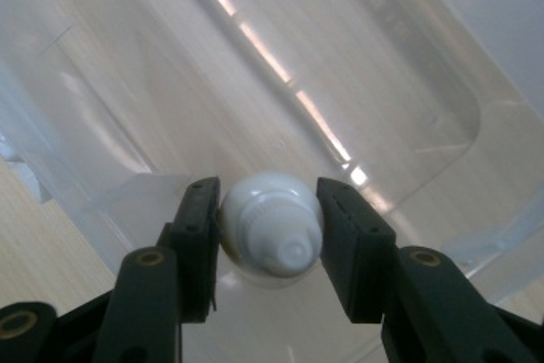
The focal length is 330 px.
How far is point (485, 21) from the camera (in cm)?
19.1
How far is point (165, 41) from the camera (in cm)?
20.1
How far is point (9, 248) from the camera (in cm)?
21.4
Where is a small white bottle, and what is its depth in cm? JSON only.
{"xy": [271, 220], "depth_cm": 8.1}
